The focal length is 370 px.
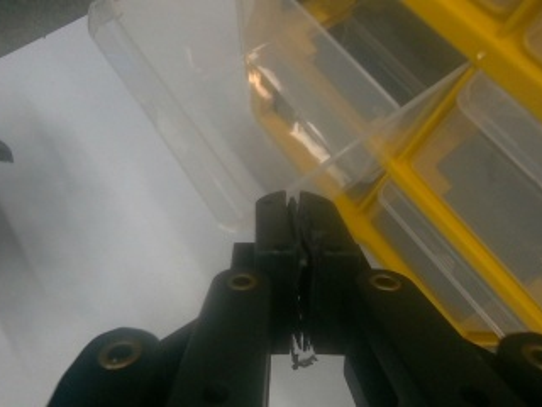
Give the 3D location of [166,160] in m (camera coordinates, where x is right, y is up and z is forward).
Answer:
(-0.099, 0.041, 0.344)

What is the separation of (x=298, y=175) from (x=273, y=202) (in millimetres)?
240

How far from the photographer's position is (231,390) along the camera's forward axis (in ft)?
0.16

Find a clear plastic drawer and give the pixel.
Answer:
(176, 111)

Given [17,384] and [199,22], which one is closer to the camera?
[199,22]

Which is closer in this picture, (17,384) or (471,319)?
(471,319)

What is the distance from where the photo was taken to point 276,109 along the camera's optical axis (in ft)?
1.03

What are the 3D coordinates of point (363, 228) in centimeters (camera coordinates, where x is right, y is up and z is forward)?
(7.4, -2.0, 30.1)

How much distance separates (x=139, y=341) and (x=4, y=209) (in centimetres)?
34.3

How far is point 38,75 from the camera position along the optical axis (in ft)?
1.21

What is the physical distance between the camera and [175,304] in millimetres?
300

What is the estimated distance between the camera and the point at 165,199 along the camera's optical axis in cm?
33.0

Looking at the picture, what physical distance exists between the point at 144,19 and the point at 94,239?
21.1 cm

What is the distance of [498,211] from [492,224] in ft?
0.04

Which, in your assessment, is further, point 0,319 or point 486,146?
point 0,319

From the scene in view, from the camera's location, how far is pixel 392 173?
221 mm

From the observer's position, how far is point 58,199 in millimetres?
327

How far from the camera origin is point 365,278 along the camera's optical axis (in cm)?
7.4
